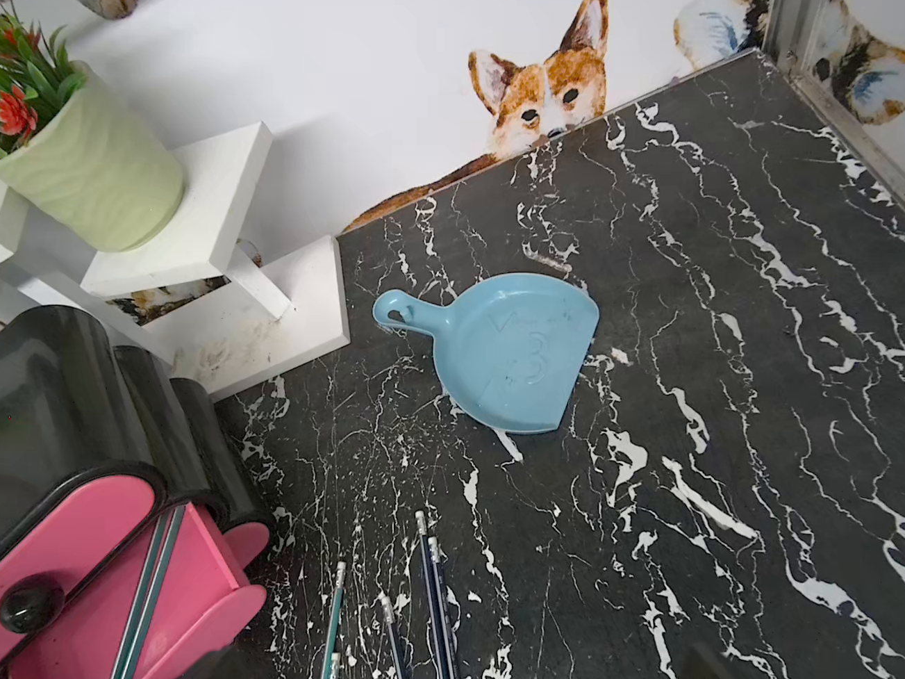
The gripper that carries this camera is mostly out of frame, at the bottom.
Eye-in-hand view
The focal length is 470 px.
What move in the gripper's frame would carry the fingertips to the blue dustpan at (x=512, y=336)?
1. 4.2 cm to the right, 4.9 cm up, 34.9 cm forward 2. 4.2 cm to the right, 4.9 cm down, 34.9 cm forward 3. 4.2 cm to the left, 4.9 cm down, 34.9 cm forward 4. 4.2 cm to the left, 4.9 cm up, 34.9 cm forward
2
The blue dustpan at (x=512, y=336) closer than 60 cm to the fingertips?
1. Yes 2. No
1
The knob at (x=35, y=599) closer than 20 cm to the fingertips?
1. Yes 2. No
2
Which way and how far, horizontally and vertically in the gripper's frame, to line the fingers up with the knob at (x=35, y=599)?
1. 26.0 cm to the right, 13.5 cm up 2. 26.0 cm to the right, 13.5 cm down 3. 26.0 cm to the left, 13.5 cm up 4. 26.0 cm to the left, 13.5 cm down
4
